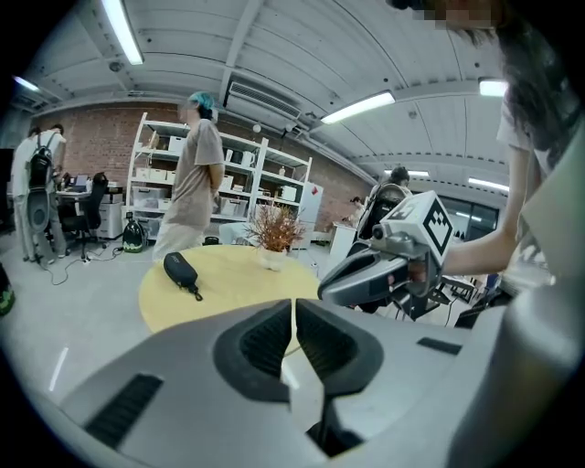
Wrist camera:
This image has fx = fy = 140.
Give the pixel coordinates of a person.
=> x=192, y=182
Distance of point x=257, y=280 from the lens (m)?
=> 0.43
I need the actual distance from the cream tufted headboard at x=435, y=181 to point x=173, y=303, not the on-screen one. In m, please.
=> no cream tufted headboard in this image
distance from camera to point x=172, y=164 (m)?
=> 1.80
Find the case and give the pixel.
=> x=182, y=270
